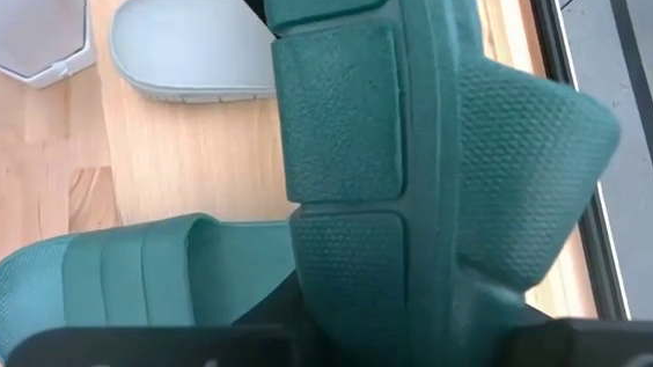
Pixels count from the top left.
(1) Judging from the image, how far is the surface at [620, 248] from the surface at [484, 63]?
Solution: A straight line from the surface at [620, 248] to the surface at [484, 63] would be 1.709 m long.
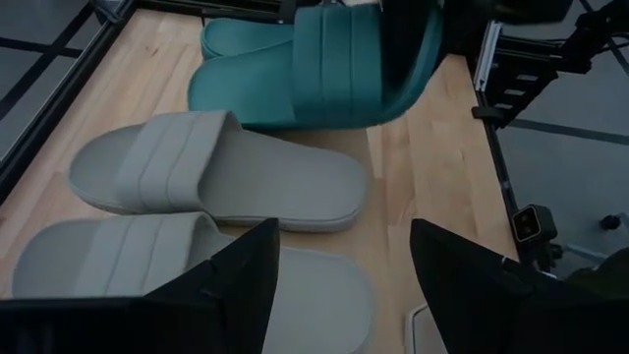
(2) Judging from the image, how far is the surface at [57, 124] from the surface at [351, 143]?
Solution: A straight line from the surface at [57, 124] to the surface at [351, 143] would be 0.472 m long.
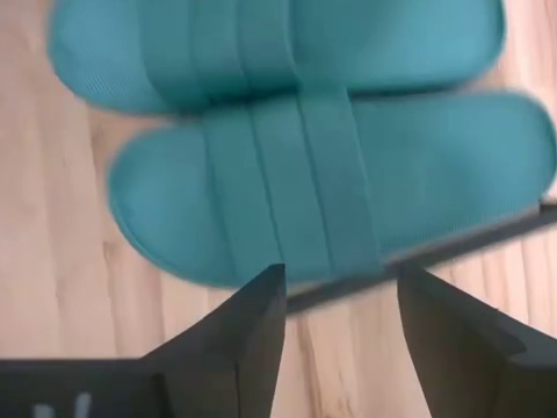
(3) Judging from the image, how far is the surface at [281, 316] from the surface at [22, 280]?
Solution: A straight line from the surface at [281, 316] to the surface at [22, 280] would be 0.371 m long.
